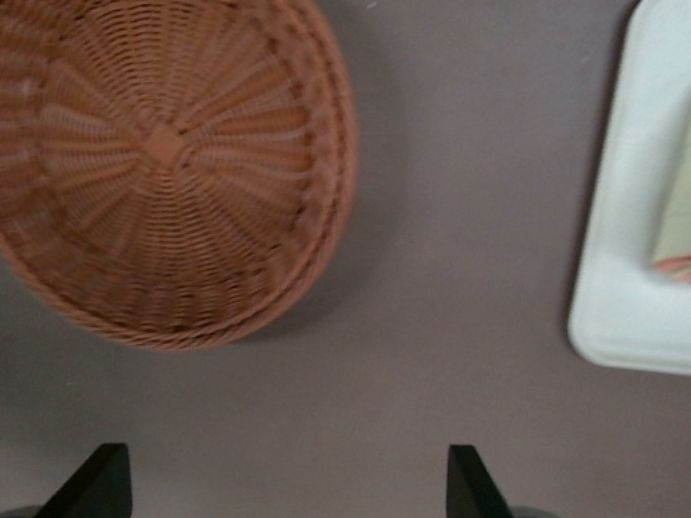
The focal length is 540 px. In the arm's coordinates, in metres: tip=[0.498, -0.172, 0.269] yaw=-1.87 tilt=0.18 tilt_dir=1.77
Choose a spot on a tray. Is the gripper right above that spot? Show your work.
Tray: pixel (636, 287)
Where the gripper would land: (369, 260)
Offset right in the image ≈ 0.196 m
Offset up in the image ≈ -0.015 m
Image right, in the arm's axes = (cos(yaw), sin(yaw)) = (cos(-1.87), sin(-1.87)) = (-0.295, -0.956)
Image up, in the arm's axes = (-sin(yaw), cos(yaw)) = (0.956, -0.295)
Move = offset right · image right + offset up · image up = 0.196 · (-0.295, -0.956) + (-0.015) · (0.956, -0.295) = (-0.072, -0.183) m
New position = tip + move = (0.498, -0.172) + (-0.072, -0.183) = (0.426, -0.355) m
Length of the move = √((-0.072)² + (-0.183)²) = 0.197 m
Lined up (within 0.02 m)? 0.197 ≥ 0.02, so no
